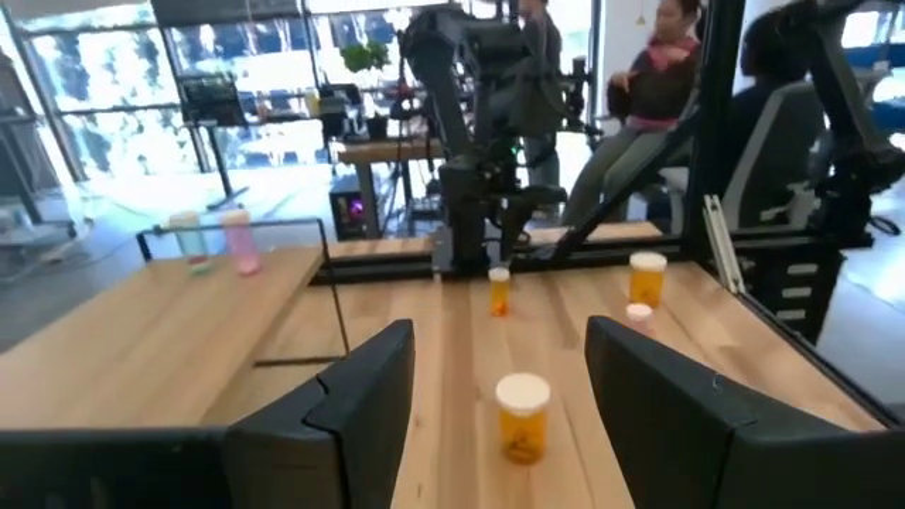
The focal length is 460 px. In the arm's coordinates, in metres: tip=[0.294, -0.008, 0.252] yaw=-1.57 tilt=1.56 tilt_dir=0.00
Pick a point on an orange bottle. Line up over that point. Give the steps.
Orange bottle: pixel (522, 416)
Spot straight below the gripper: below the image
Error right in the image ≈ 0.031 m
Error up in the image ≈ 0.212 m
Image right, in the arm's axes = (cos(yaw), sin(yaw)) = (cos(-1.57), sin(-1.57)) = (0.001, -1.000)
Image up, in the arm's axes = (-sin(yaw), cos(yaw)) = (1.000, 0.001)
Move = error right × image right + error up × image up = 0.031 × (0.001, -1.000) + 0.212 × (1.000, 0.001) = (0.212, -0.031) m
New position = tip + move = (0.294, -0.008) + (0.212, -0.031) = (0.506, -0.039) m
Distance to move = √(0.212² + (-0.031)²) = 0.214 m
Lined up before moving (within 0.02 m)? 0.214 ≥ 0.02, so no
